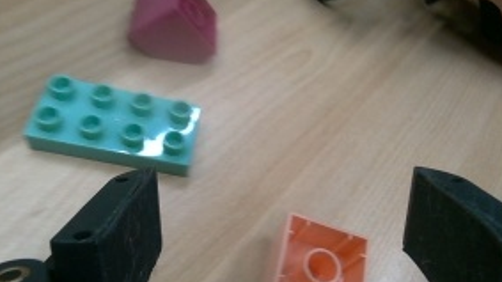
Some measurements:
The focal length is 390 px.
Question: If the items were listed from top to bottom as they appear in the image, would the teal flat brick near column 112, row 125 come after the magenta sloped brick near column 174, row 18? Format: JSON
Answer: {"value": "yes"}

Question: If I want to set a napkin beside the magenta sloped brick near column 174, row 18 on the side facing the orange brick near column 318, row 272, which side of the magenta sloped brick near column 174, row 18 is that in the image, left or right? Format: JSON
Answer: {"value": "right"}

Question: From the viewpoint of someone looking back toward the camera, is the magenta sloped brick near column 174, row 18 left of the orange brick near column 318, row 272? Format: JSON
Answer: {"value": "no"}

